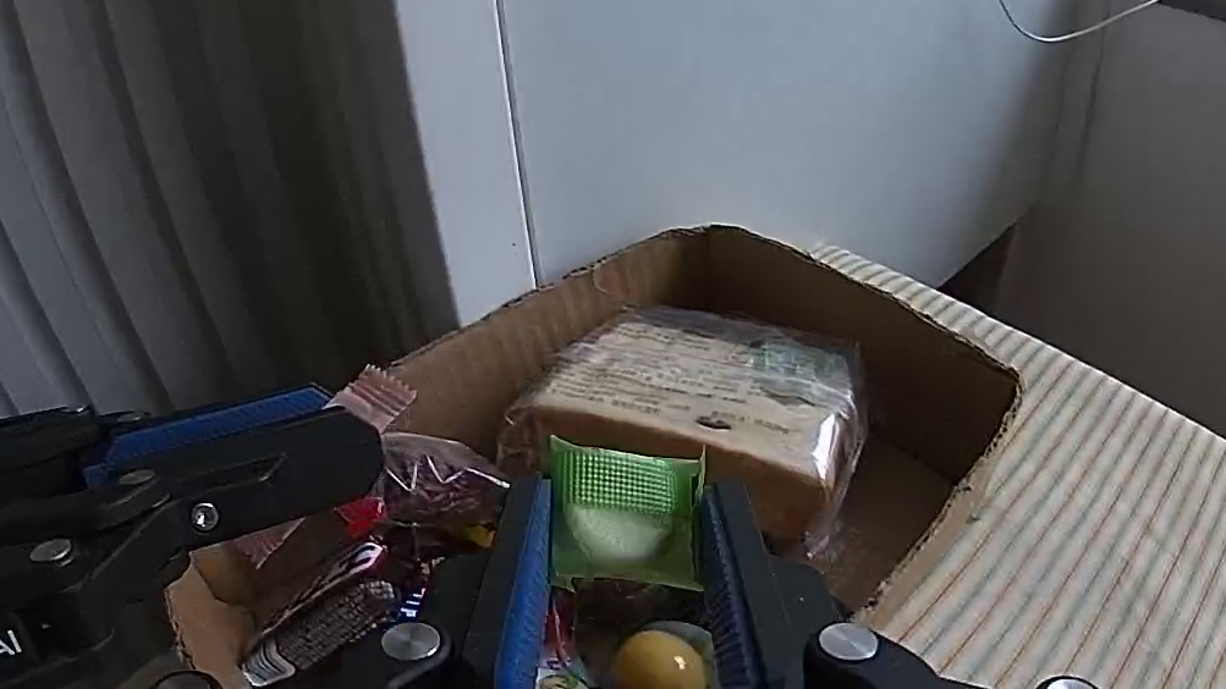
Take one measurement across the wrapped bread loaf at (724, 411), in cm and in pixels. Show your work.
True size ≈ 11.0 cm
Endpoints: (556, 354), (857, 457)
Apparent size = sqrt((857 - 556)^2 + (457 - 354)^2) = 318 px
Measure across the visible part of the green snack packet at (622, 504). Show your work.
True size ≈ 2.1 cm
Endpoints: (618, 578), (626, 454)
Apparent size = sqrt((626 - 618)^2 + (578 - 454)^2) = 124 px
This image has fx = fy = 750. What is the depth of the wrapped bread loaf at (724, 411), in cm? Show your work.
Distance from the camera = focal length * true size / apparent size = 750 * 11.0 / 318 = 25.9 cm
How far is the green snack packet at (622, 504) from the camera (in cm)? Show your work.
Distance from the camera = focal length * true size / apparent size = 750 * 2.1 / 124 = 12.7 cm
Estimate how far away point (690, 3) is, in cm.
28.4
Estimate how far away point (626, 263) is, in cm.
30.7
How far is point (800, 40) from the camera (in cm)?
34.1
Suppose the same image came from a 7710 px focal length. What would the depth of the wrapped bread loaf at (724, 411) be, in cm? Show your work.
Distance from the camera = focal length * true size / apparent size = 7710 * 11.0 / 318 = 266.7 cm
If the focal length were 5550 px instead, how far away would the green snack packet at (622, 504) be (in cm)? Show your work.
Distance from the camera = focal length * true size / apparent size = 5550 * 2.1 / 124 = 94.0 cm
